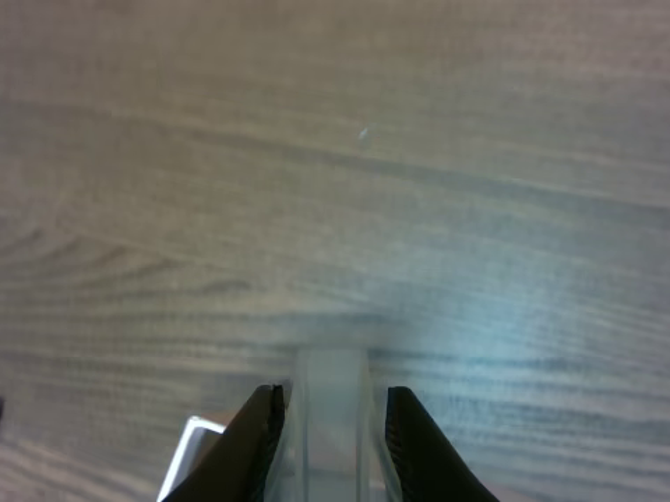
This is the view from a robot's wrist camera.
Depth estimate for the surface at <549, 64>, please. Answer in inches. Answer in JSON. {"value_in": 11.2}
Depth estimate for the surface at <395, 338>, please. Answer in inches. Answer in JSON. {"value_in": 9.8}
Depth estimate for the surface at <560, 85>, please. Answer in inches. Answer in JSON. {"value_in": 11.0}
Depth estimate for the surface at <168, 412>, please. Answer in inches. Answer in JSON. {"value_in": 9.9}
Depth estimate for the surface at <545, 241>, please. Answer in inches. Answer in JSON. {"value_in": 10.0}
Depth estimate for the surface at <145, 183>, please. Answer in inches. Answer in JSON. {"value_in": 11.6}
